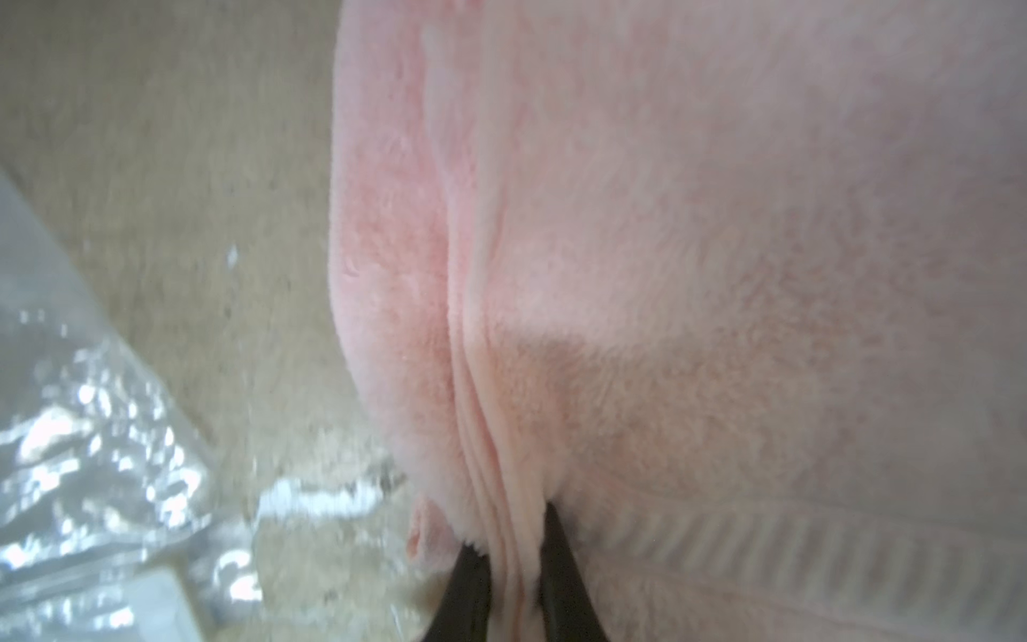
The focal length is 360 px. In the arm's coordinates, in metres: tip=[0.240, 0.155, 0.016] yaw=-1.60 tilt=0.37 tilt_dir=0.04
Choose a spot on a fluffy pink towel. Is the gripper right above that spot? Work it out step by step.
Fluffy pink towel: pixel (679, 217)
Where the gripper would land: (512, 525)
Gap right in the picture ~ 0.039 m
Gap up in the picture ~ 0.074 m
Picture right, in the arm's axes = (cos(yaw), sin(yaw)) = (cos(-1.60), sin(-1.60)) = (-0.029, -1.000)
Picture up, in the arm's axes = (-sin(yaw), cos(yaw)) = (1.000, -0.029)
Move = gap right * picture right + gap up * picture up = 0.039 * (-0.029, -1.000) + 0.074 * (1.000, -0.029) = (0.073, -0.041) m
Target = tip + move = (0.240, 0.155) + (0.073, -0.041) = (0.313, 0.114) m
Length of the move = sqrt(0.073**2 + (-0.041)**2) = 0.084 m
Lined up (within 0.02 m)? 0.084 >= 0.02, so no
